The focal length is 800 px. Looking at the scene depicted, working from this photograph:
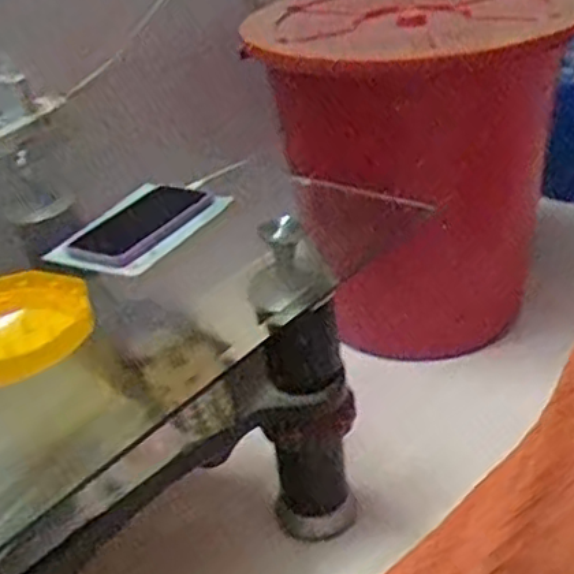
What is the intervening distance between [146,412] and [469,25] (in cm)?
91.9

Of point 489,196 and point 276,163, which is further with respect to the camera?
point 489,196

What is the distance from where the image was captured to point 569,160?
65.31 inches

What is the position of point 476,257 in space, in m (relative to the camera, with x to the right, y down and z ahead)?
(0.319, -0.050, 1.335)

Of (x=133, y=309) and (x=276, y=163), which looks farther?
(x=276, y=163)

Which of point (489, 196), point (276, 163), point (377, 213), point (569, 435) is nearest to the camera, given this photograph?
point (569, 435)

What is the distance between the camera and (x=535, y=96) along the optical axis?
1.321m

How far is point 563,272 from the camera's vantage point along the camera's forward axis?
1688 mm

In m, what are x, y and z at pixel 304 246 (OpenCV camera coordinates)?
(0.019, -0.044, 0.874)

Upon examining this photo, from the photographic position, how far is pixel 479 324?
1422 mm

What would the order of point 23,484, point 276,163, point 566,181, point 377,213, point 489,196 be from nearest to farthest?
point 23,484 < point 377,213 < point 276,163 < point 489,196 < point 566,181

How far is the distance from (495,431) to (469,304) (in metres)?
0.356

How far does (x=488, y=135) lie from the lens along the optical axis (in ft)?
4.134

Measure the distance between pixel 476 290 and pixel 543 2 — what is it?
55.1 cm

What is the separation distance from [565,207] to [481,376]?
1.295 feet

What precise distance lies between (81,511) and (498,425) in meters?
1.064

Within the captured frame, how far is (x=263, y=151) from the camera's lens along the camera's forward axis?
109.7 centimetres

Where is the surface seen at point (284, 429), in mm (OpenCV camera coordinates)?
(-2, 166, 920)

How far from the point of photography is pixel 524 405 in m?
1.604

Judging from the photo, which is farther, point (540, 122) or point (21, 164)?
point (540, 122)

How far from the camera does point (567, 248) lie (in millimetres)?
1655

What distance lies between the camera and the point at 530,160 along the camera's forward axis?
1.343 metres

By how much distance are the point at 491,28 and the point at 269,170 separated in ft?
1.822
